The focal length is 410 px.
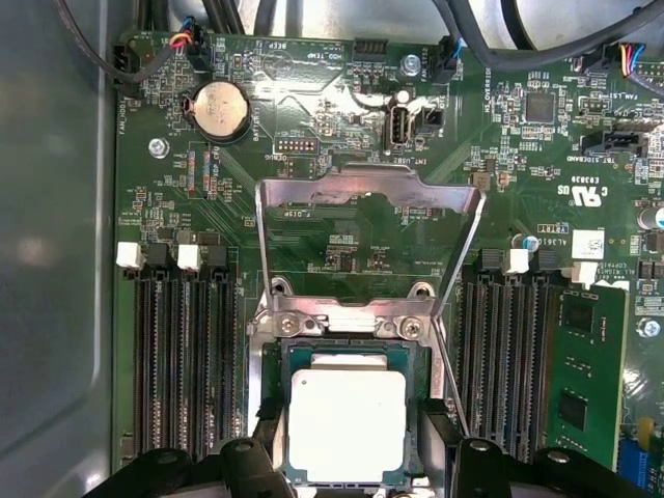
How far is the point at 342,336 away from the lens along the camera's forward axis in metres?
0.155

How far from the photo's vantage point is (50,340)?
0.124 metres

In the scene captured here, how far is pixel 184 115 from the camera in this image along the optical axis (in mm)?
153

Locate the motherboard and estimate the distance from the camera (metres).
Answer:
(520, 157), 0.160 metres

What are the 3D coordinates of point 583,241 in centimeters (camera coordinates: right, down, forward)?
(10.1, -0.5, 16.2)

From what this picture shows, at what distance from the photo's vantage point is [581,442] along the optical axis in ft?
0.467

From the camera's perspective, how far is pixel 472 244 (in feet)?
0.527

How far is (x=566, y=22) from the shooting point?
0.172 meters

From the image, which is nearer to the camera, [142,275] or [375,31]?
[142,275]

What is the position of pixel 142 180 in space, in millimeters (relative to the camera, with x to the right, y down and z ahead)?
(-71, -28, 155)

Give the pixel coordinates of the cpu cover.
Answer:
(365,181)

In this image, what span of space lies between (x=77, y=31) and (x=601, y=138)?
0.179 metres

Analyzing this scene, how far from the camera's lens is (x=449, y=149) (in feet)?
0.522

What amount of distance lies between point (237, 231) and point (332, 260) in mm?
38

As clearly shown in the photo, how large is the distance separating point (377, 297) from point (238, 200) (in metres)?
0.065

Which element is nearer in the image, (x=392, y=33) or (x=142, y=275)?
(x=142, y=275)

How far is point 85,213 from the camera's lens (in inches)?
5.58

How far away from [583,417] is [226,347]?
130 millimetres

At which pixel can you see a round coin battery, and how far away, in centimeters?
[221, 111], 15.0 centimeters
